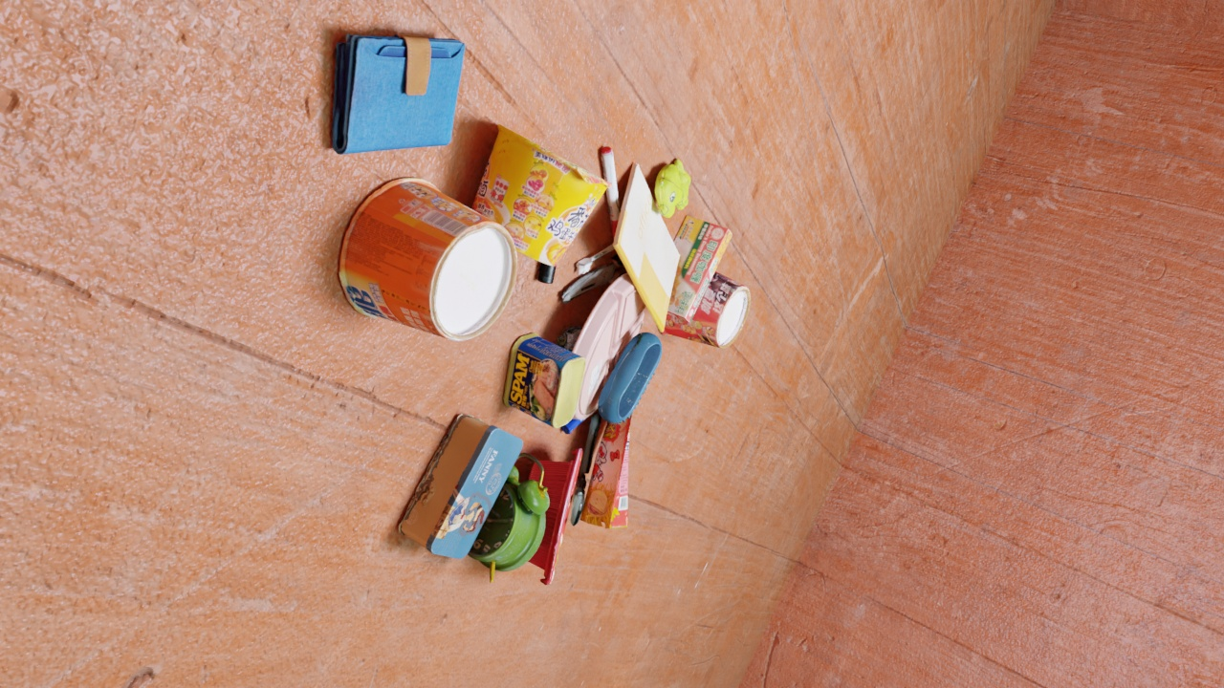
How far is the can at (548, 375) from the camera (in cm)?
113.3
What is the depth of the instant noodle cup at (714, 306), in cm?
143.8
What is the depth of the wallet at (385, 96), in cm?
79.9
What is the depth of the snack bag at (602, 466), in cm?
134.2
